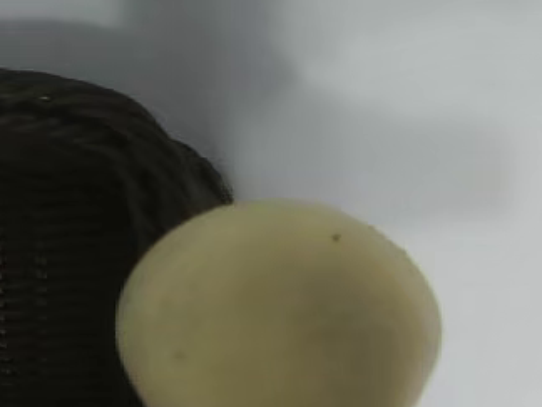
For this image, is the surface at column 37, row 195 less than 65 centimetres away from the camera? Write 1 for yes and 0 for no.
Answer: 1
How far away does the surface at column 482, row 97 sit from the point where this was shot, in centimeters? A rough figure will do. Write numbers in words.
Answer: Twenty-eight centimetres.
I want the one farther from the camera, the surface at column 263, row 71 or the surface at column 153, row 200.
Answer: The surface at column 263, row 71.
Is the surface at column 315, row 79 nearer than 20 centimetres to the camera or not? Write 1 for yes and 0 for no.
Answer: 0
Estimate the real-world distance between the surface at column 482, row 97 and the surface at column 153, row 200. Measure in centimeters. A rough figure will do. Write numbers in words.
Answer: Thirteen centimetres.
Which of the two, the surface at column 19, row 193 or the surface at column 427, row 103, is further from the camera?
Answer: The surface at column 19, row 193.
